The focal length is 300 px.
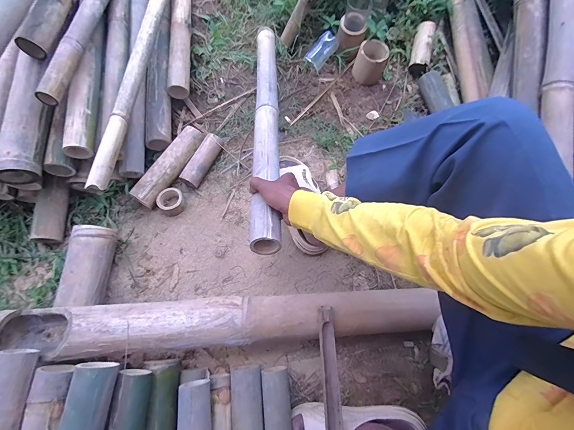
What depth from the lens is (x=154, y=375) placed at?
0.534 metres

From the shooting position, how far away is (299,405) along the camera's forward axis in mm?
601

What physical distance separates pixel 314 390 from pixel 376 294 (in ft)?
0.786

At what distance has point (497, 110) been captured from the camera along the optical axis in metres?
0.351

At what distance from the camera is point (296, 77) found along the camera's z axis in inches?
35.41

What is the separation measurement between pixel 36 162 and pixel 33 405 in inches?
17.94

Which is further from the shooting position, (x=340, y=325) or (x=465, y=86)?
(x=465, y=86)

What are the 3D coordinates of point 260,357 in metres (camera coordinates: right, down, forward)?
(-0.058, 0.307, 0.641)

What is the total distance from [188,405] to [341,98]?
0.838 m

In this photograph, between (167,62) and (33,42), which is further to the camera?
(167,62)

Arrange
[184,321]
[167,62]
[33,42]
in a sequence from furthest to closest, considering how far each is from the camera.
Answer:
1. [167,62]
2. [33,42]
3. [184,321]

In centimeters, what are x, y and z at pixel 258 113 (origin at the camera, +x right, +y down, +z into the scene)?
(-6.5, -22.9, 67.4)

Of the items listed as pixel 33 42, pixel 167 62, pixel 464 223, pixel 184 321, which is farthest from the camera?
pixel 167 62

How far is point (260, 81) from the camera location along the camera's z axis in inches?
29.08

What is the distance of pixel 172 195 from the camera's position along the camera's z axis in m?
0.753

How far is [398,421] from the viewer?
21.45 inches

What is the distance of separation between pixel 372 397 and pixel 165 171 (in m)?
0.705

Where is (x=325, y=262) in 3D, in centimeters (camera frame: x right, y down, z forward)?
(9.2, 11.3, 71.1)

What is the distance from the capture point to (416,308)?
593mm

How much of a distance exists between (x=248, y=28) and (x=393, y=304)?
884 millimetres

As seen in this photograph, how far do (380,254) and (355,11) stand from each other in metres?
0.734

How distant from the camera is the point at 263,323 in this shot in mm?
555

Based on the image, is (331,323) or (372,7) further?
(372,7)
